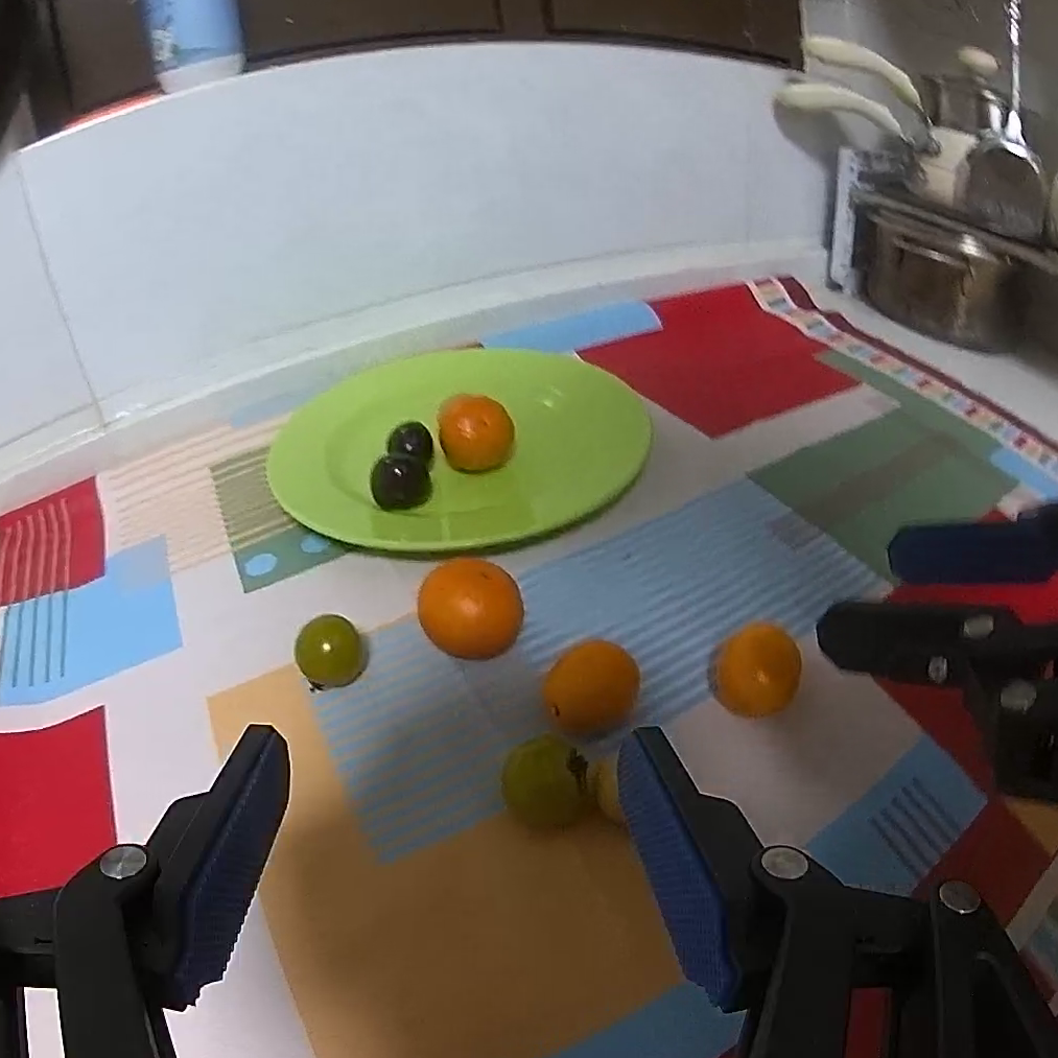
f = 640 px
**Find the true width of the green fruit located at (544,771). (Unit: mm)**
Probably around 25 millimetres.

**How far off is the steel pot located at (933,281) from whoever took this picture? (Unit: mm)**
Its depth is about 428 millimetres.

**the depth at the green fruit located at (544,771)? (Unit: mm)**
Its depth is about 185 millimetres.

